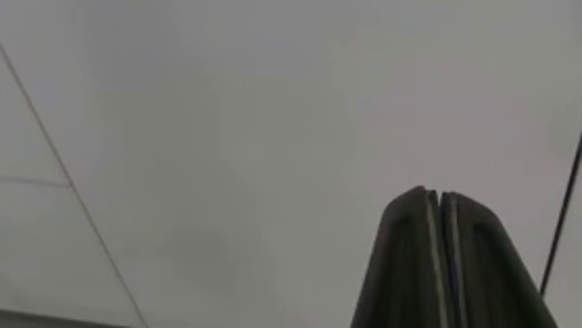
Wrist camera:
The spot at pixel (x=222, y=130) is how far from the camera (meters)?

About 0.476 m

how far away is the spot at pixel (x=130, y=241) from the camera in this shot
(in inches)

About 23.2 in

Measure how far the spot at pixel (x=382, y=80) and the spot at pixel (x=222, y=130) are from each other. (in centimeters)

About 12.1 cm

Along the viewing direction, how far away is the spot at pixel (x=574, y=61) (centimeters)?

About 37.3 cm

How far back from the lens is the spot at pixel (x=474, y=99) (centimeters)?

About 40.8 cm

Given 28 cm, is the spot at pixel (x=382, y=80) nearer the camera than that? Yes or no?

No

